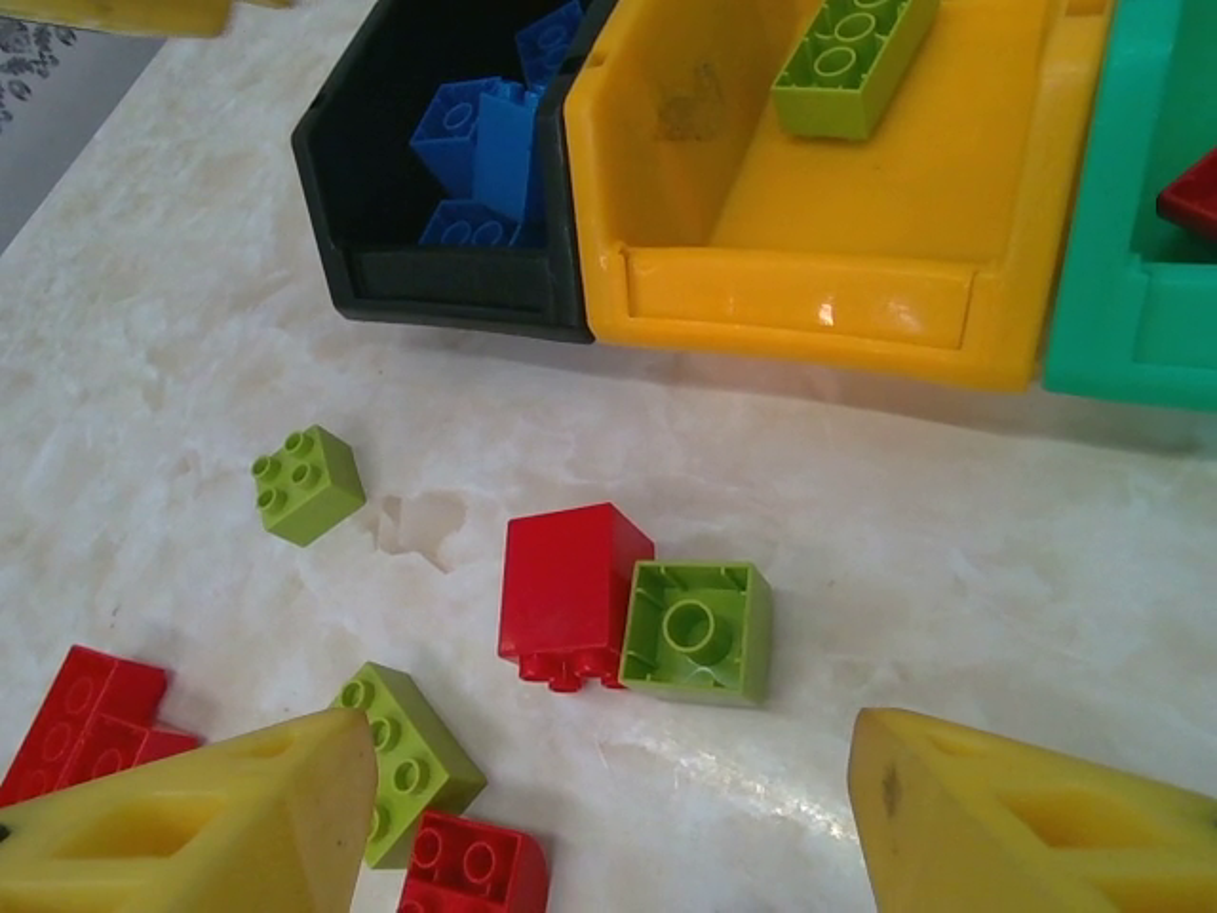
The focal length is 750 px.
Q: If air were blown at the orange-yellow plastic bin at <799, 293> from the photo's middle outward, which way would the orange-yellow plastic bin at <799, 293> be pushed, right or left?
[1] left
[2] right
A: 2
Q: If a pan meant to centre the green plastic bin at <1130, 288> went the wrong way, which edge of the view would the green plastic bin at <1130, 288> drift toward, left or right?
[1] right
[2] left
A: 1
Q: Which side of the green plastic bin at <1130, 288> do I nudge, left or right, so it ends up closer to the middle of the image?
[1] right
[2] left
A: 1
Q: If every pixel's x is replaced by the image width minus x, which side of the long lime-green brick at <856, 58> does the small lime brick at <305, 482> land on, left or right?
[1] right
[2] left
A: 1
